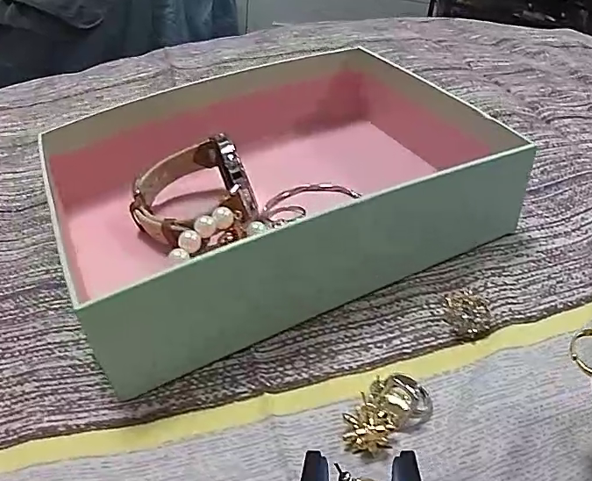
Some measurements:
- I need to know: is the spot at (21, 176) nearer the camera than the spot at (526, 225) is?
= nope
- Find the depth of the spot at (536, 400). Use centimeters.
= 17
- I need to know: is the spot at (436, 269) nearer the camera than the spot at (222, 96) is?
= yep
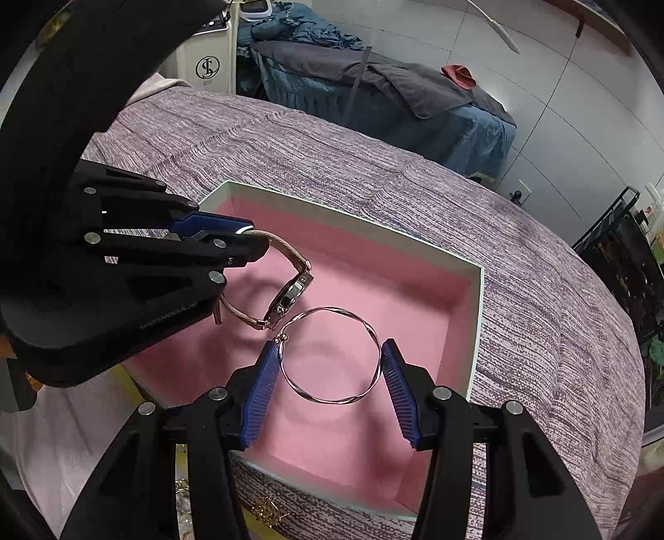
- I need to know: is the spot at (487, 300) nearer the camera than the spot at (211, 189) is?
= yep
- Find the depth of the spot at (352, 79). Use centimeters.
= 63
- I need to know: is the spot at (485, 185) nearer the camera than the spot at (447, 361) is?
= nope
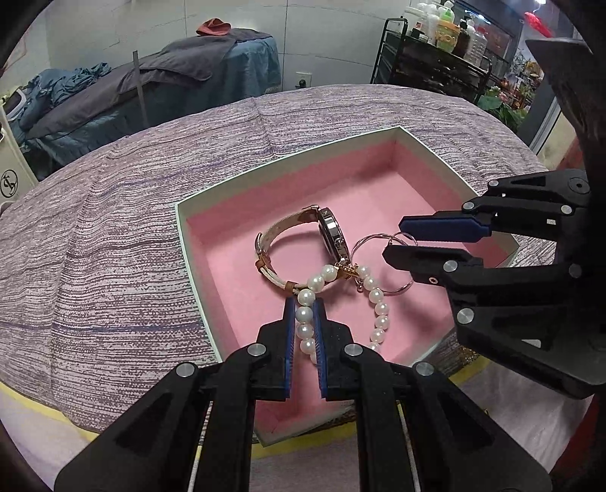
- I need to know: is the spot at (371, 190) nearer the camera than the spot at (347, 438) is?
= nope
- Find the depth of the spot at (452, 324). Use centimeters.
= 10
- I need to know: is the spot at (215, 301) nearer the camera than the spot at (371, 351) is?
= nope
